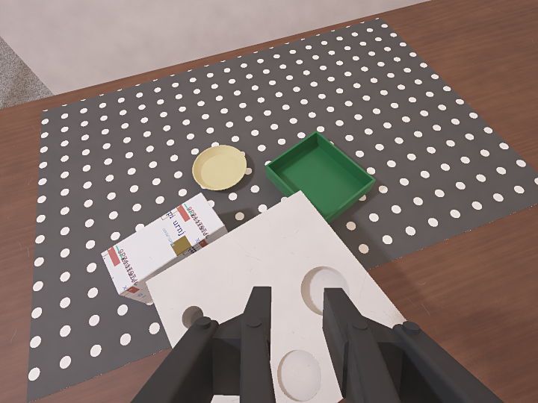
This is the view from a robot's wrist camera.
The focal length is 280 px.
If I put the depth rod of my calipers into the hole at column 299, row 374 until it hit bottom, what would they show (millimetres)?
About 3 millimetres
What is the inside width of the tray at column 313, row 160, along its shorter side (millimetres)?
About 82 millimetres
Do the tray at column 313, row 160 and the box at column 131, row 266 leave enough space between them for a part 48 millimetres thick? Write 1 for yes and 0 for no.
1
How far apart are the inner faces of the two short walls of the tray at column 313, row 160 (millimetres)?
About 97 millimetres
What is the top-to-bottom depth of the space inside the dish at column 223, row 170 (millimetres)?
About 9 millimetres
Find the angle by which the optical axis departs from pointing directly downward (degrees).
About 28°
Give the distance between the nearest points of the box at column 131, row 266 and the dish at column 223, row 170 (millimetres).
About 29 millimetres
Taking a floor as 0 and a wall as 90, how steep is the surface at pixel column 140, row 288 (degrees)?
About 90°
